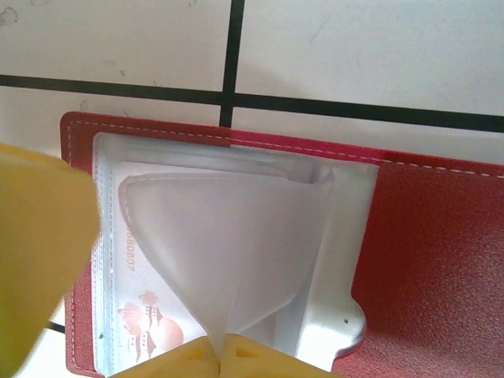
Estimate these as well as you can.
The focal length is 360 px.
does the gripper's pointing line pass within 3 centimeters of the red card holder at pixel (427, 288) nope
How far does the arm still need to advance before the fingertips are even with the red card holder? about 1.4 centimeters
